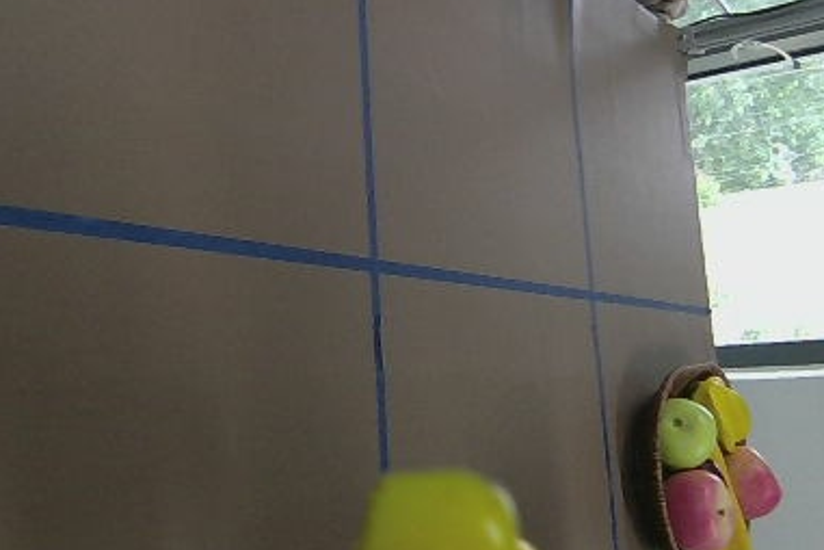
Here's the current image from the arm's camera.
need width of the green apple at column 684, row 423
About 5.9 centimetres
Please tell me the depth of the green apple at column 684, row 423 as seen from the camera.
About 102.6 centimetres
